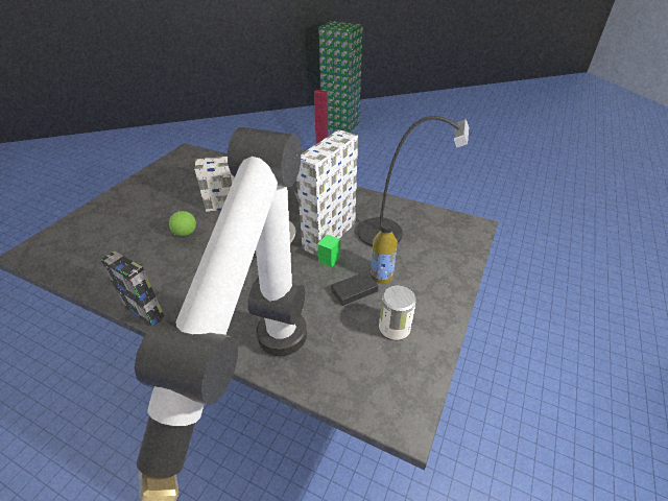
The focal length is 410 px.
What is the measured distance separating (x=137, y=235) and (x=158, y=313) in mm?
368

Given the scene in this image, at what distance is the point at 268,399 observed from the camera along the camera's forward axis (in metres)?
1.47

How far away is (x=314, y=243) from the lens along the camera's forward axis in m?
1.12

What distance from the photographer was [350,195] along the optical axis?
1.16 m

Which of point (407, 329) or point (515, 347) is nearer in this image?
point (407, 329)

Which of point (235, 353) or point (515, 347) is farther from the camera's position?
point (515, 347)

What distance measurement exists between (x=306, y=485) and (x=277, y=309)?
75.0 cm

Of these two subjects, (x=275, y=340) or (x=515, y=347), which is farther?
(x=515, y=347)

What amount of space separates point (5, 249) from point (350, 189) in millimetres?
1994

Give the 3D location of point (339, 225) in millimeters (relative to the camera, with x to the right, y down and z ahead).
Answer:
(17, -71, 1177)

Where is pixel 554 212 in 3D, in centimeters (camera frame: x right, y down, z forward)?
(125.5, -21.7, 230.8)

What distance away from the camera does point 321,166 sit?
0.98m

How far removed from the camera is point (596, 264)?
1.98 metres

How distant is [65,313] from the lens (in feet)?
5.83

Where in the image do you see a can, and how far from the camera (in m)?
(397,312), 0.864 m

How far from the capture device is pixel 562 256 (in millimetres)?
2031

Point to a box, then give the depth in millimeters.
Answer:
(133,287), 880 millimeters

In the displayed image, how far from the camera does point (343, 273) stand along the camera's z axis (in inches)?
43.07

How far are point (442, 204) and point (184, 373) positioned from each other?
2.11 metres
